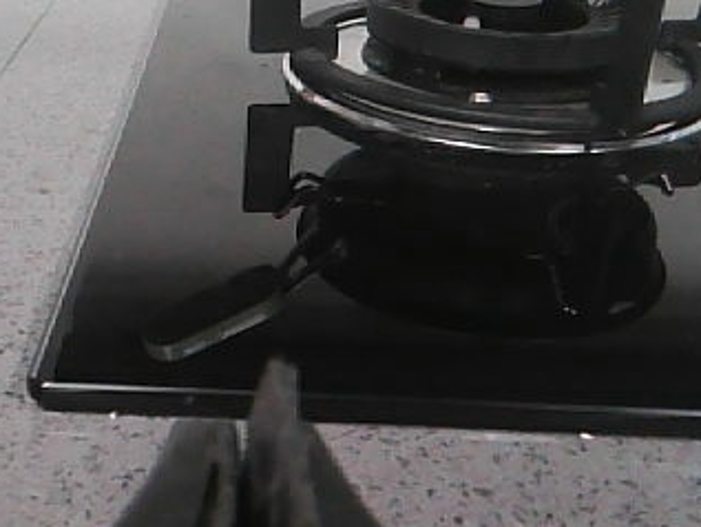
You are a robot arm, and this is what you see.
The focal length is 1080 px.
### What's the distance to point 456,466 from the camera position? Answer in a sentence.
The camera is separated from point 456,466 by 23.9 centimetres.

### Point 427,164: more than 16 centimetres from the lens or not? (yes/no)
Yes

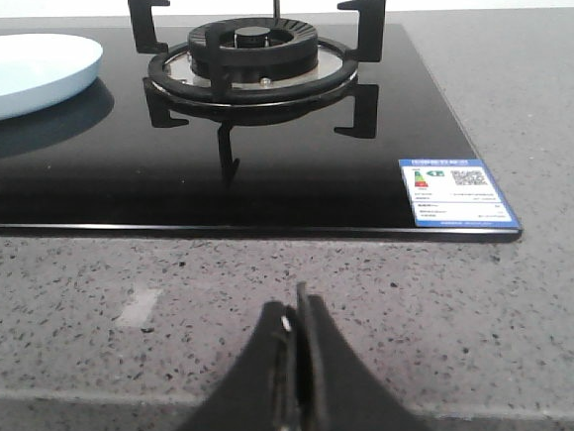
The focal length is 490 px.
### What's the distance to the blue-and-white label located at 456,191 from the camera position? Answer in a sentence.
The camera is separated from the blue-and-white label located at 456,191 by 24.9 centimetres.

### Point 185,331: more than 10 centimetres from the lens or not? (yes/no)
Yes

